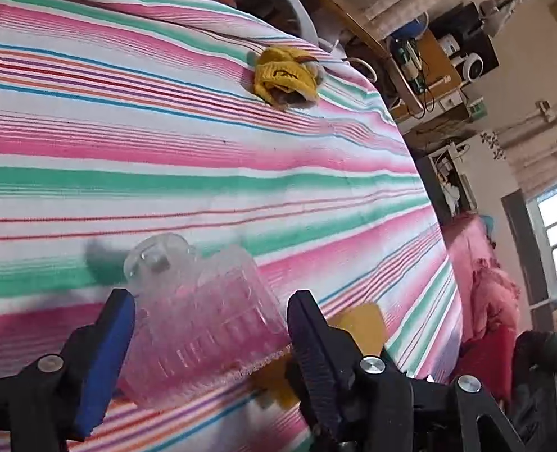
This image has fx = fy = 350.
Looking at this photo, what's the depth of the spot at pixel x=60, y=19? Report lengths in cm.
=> 15.7
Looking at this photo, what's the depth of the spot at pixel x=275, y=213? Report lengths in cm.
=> 25.3
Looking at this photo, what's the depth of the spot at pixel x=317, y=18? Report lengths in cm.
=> 94.4
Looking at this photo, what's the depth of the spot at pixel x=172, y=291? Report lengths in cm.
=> 11.4
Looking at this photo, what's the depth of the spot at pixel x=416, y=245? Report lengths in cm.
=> 50.4
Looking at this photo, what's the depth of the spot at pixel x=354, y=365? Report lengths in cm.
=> 8.3
